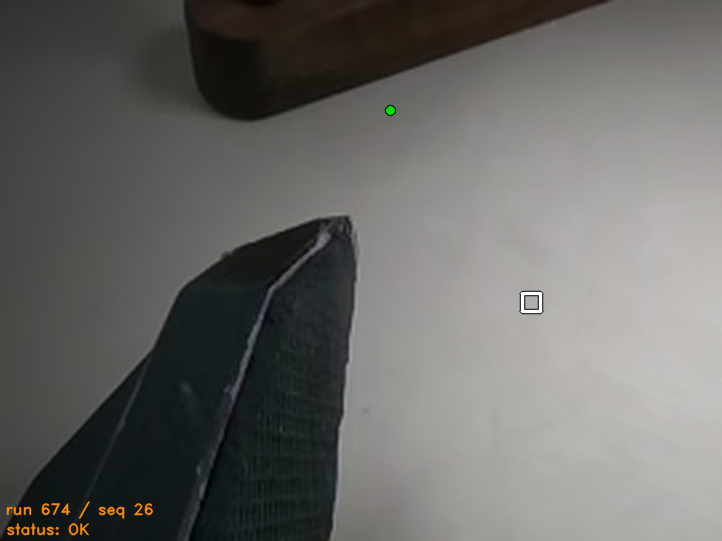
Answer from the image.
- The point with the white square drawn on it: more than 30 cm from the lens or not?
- Nope
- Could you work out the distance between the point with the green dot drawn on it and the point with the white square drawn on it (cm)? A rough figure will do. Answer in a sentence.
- The vector from the point with the green dot drawn on it to the point with the white square drawn on it has a length of 6 cm.
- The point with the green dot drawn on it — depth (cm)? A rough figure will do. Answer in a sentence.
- The distance between the lens and the point with the green dot drawn on it is 21 cm.
